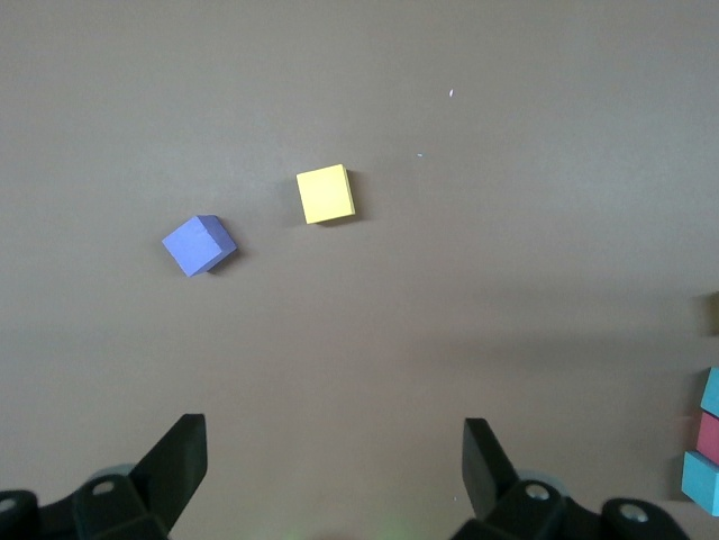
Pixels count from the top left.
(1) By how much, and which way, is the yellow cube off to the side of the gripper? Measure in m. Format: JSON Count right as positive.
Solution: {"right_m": -0.037}
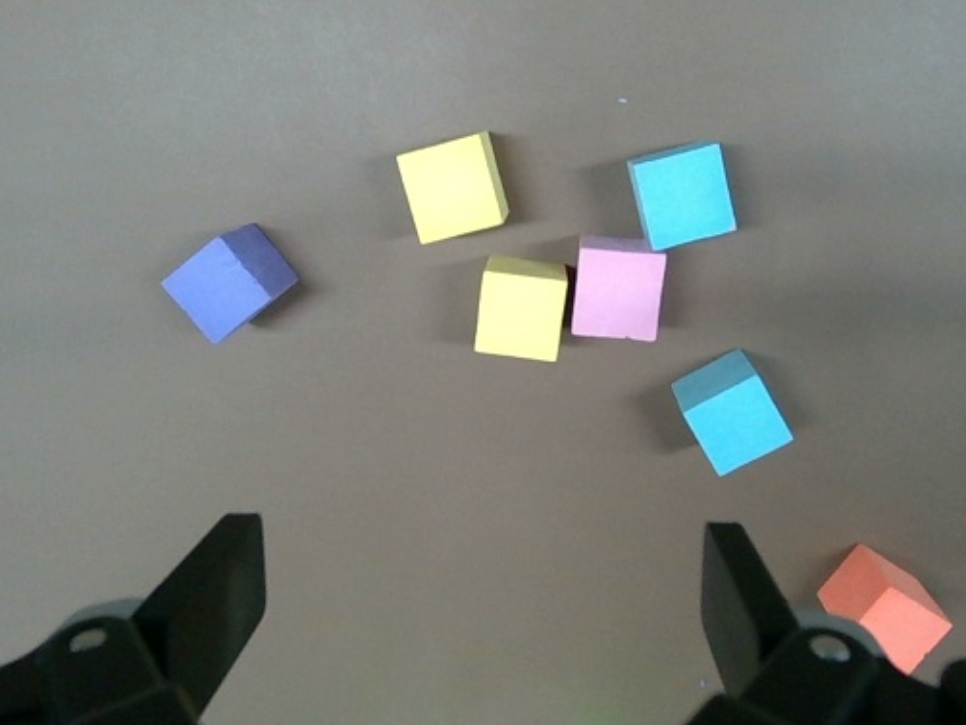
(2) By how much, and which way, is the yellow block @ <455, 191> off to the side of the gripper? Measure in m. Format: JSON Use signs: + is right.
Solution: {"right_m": -0.043}
